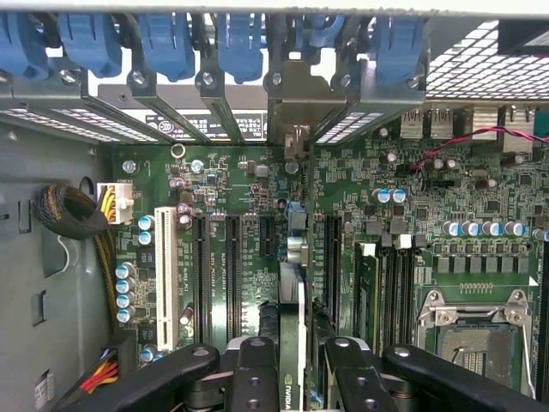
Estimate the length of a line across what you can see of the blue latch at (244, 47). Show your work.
Actual size ≈ 1.1 cm
Edges: (217, 49), (261, 47)
Apparent size = √((261 − 217)² + (49 − 47)²) = 44 px
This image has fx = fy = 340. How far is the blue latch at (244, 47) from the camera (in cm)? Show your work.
Depth = focal length × actual size ÷ apparent size = 340 × 1.1 ÷ 44 = 8.5 cm
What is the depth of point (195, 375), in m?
0.090
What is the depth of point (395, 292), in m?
0.214
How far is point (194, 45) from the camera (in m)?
0.094
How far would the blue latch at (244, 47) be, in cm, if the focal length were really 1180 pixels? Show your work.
Depth = focal length × actual size ÷ apparent size = 1180 × 1.1 ÷ 44 = 29.5 cm
